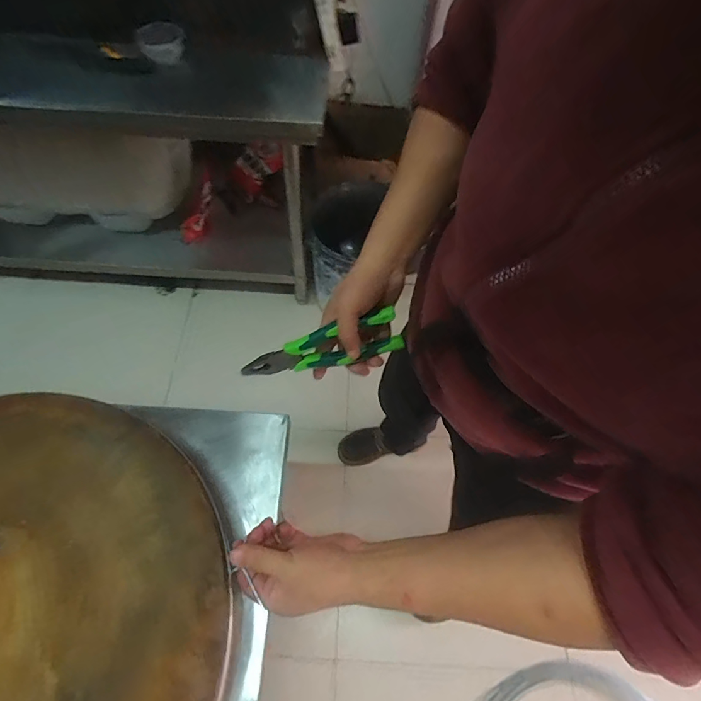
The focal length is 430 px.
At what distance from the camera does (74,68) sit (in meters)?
0.922

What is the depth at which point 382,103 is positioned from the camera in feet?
5.058

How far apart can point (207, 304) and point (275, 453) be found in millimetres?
1160

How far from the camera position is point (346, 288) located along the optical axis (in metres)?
0.476

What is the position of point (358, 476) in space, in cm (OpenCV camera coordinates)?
(2.1, 37.5, 128.8)

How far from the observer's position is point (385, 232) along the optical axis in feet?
1.529

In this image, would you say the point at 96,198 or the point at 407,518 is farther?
the point at 96,198

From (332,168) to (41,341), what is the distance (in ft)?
3.633

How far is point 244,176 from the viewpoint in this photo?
5.082 feet

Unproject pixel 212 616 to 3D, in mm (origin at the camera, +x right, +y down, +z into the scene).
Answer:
(-129, 247, 399)

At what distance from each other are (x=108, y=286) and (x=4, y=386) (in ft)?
1.613

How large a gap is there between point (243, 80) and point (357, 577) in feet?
3.380

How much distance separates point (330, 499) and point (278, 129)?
96.6 cm

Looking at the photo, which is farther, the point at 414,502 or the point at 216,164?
the point at 216,164

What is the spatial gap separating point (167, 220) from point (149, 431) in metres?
1.156

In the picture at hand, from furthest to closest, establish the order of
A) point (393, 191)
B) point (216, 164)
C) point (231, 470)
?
point (216, 164)
point (231, 470)
point (393, 191)

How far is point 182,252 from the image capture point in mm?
1446

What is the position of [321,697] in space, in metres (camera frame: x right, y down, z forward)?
(-0.075, 0.882, 1.105)

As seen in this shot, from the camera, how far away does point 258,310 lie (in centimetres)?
165.9

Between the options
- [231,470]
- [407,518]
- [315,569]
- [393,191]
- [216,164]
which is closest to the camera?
[315,569]

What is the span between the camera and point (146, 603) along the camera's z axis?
1.316 ft

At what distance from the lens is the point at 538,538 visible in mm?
355

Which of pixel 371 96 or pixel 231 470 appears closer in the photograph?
pixel 231 470
